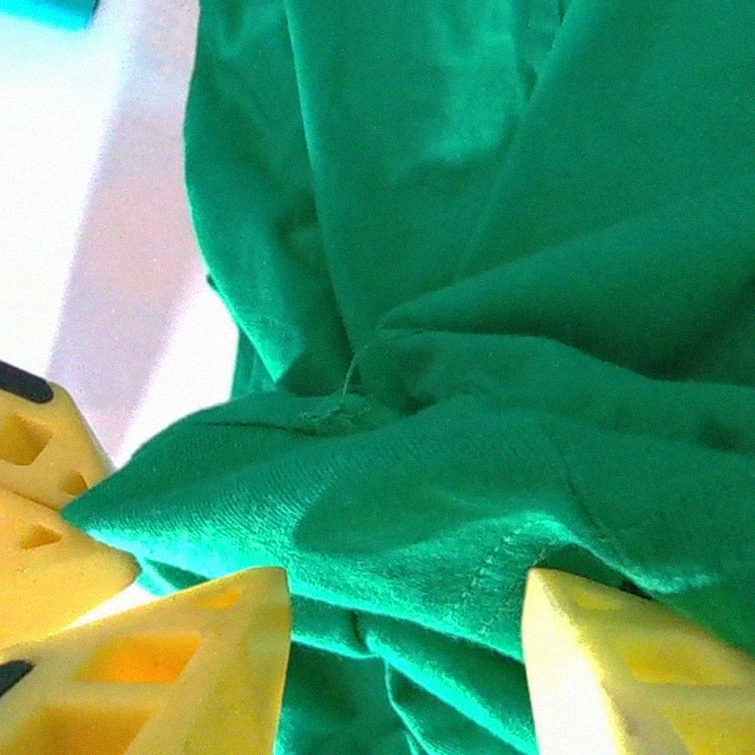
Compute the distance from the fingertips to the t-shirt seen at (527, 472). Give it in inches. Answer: 1.1
